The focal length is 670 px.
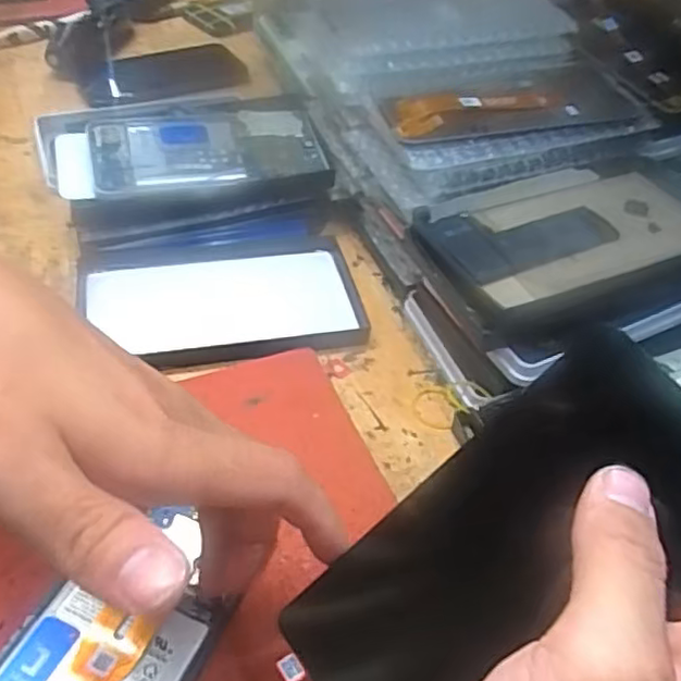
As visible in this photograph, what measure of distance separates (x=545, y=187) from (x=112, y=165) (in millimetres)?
284

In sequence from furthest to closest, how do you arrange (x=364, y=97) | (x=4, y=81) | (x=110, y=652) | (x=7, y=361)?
(x=4, y=81), (x=364, y=97), (x=110, y=652), (x=7, y=361)

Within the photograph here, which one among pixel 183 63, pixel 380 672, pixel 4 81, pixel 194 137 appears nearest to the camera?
pixel 380 672

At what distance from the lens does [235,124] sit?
495mm

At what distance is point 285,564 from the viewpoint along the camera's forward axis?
0.318 metres

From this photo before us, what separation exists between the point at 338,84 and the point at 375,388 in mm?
196

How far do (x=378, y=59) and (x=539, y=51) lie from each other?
0.115 metres

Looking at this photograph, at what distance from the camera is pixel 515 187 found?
0.412 m

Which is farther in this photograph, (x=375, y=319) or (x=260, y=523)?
(x=375, y=319)

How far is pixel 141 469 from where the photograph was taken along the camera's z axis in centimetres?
20.3

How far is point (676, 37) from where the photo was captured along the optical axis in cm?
44.8

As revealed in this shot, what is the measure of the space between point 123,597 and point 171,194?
1.096 ft

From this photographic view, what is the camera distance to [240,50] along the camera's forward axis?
71.3 cm

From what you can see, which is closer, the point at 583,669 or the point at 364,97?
the point at 583,669

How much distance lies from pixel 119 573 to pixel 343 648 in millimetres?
108

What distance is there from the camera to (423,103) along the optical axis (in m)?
0.409

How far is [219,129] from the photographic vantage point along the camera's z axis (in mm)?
494

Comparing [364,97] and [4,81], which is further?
[4,81]

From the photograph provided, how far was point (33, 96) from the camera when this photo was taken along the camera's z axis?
0.608 m

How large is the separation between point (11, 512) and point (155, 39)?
2.121 feet

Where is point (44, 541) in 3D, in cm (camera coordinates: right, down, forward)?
(-7.7, 5.2, 17.6)

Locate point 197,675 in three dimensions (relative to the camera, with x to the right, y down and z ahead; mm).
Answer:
(-58, 136, 275)

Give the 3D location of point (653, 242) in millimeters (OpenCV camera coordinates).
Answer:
(179, -56, 386)
